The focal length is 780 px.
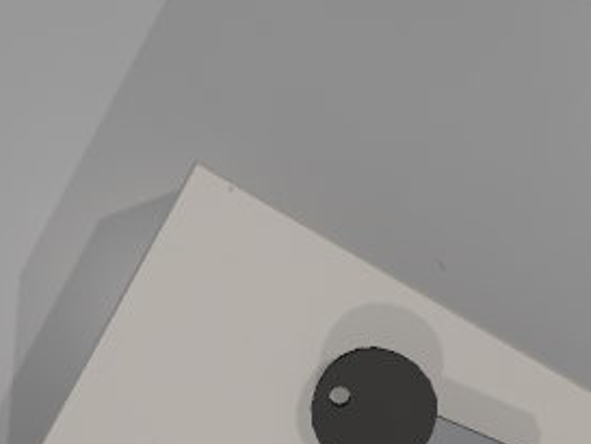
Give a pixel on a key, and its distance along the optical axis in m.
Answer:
[399,421], 0.147 m

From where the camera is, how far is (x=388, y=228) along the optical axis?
18.8 centimetres

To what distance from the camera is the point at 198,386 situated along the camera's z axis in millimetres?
153

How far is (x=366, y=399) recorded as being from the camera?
0.485 ft

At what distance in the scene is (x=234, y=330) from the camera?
0.153 metres

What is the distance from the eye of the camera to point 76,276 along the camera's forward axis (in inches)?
7.47

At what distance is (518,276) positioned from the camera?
187 mm
